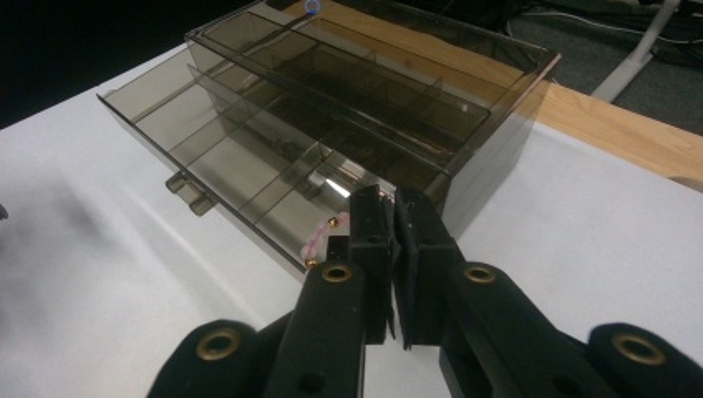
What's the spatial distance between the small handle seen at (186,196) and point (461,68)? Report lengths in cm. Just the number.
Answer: 21.7
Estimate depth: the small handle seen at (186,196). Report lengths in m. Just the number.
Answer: 0.201
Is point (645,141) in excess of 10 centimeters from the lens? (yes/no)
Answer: yes
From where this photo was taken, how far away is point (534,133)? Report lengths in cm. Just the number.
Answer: 32.6
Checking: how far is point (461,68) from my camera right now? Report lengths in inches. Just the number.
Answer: 10.9
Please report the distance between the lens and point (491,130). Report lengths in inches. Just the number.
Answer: 7.3
